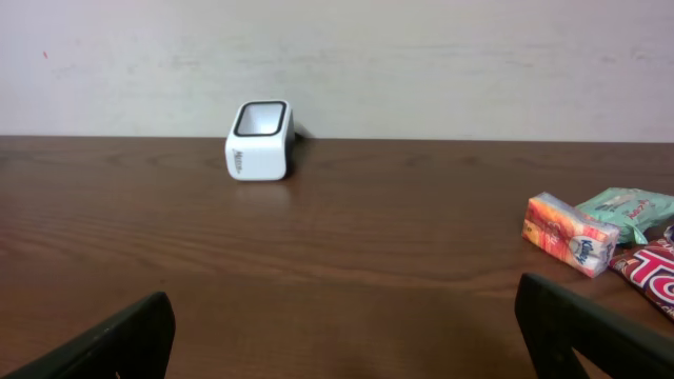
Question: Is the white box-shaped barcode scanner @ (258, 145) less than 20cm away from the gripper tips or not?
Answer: No.

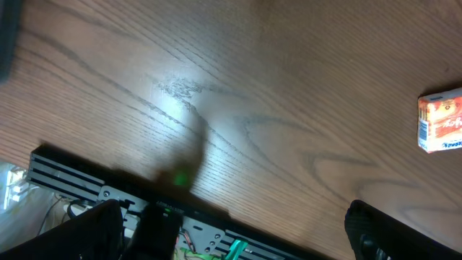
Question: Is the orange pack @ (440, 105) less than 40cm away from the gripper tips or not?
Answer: Yes.

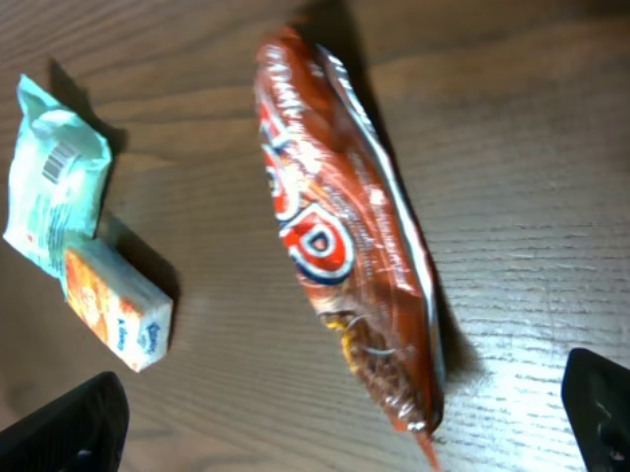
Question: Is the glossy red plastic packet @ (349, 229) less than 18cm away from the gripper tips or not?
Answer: Yes.

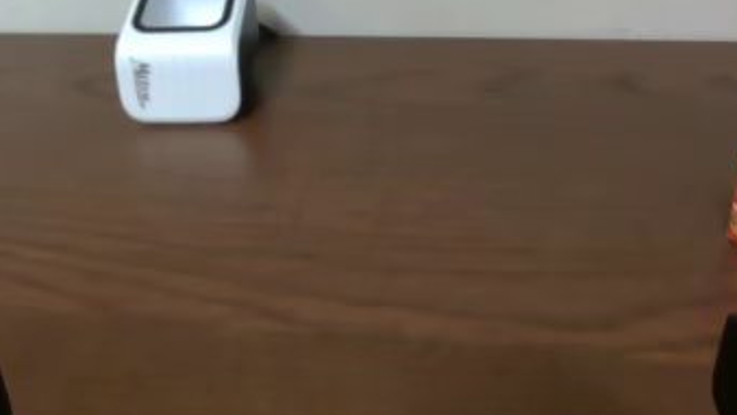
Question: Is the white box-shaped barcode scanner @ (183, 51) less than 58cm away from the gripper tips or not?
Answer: Yes.

